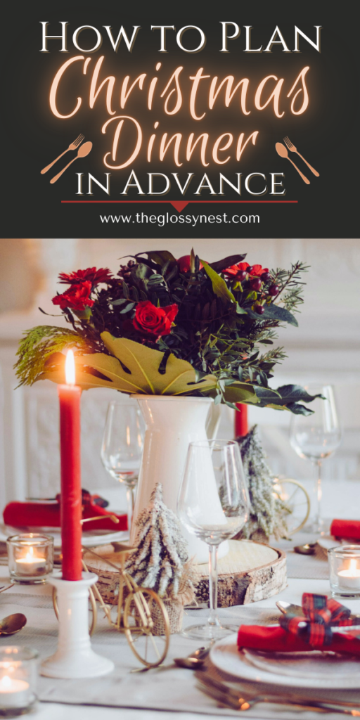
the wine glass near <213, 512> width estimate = 2.9 inches
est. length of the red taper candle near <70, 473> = 8.6 inches
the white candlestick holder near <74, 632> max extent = 3.7 inches
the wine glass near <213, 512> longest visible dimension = 8.3 inches
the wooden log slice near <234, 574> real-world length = 9.3 inches
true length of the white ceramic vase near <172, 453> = 8.2 inches
